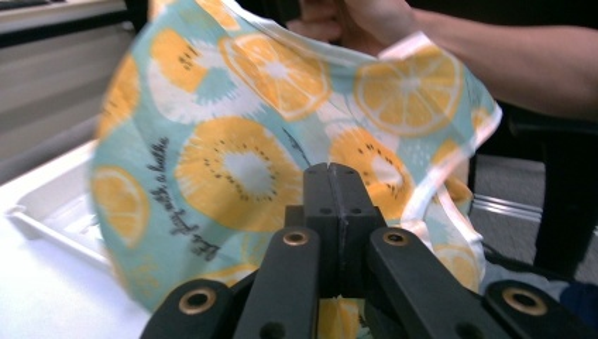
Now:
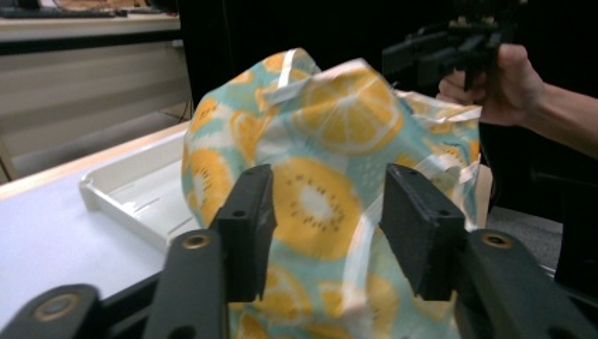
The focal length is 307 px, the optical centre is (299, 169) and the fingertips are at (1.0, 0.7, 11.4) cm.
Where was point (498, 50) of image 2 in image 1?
out of view
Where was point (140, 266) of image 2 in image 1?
[94, 298]
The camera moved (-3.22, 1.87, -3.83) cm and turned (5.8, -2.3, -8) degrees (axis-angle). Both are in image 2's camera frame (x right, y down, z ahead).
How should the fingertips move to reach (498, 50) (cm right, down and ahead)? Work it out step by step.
Same point in image 1: out of view, so can't triangulate
Depth ≈ 27.4 cm
Right of the camera ≈ 18.0 cm
Down from the camera ≈ -10.8 cm
Offset = (right, down, depth) - fingertips = (18.0, -10.8, 27.4) - (1.0, 0.7, 11.4) = (17.0, -11.5, 16.0) cm
Is that point where the fingertips would close? no
